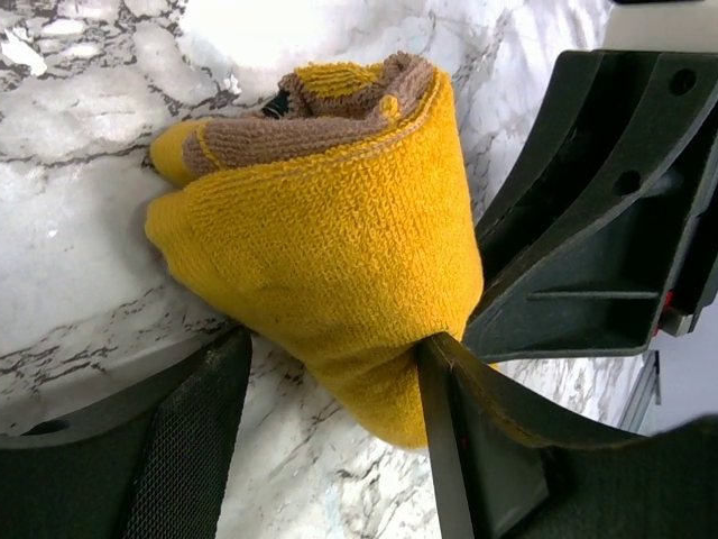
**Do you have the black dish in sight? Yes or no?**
No

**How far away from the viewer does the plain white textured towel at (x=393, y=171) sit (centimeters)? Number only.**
Plain white textured towel not visible

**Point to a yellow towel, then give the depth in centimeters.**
(x=325, y=225), 10.5cm

